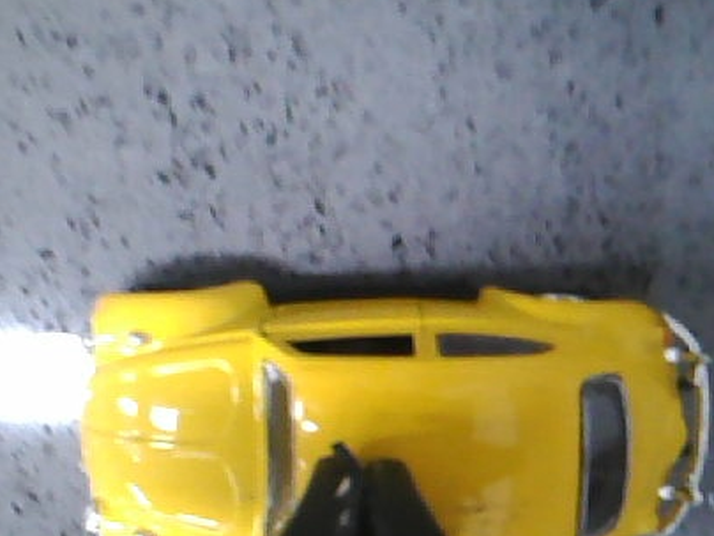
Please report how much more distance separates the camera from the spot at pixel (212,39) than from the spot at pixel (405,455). 2.8 cm
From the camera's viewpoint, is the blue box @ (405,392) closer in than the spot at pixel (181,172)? No blue box in view, so I can't say.
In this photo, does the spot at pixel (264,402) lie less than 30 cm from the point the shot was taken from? yes
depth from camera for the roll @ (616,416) I'd need a view that shows the roll, and this one doesn't.
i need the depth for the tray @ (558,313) I can't spot any tray.
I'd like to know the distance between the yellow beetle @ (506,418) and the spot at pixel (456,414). 0.7 cm
